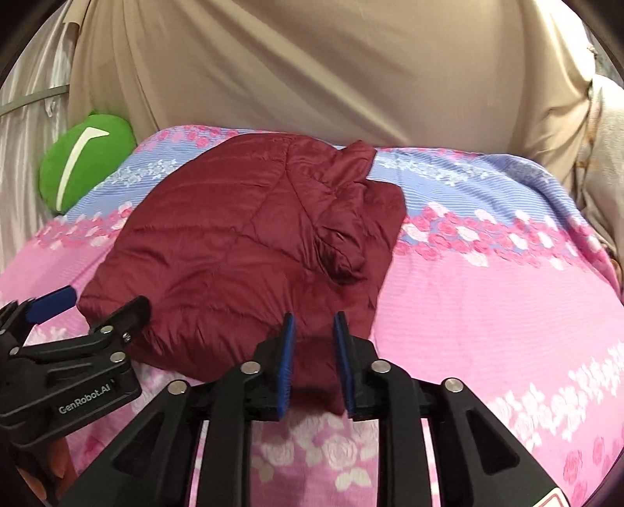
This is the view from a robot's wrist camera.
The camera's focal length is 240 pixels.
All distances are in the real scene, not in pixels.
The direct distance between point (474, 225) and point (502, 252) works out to 2.6 in.
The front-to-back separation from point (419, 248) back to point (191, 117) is 8.9 in.
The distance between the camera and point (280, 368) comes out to 3.0 in.
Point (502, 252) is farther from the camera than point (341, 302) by 4.7 in.
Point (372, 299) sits 6.5 in from the camera.
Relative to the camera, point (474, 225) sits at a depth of 12.6 in.
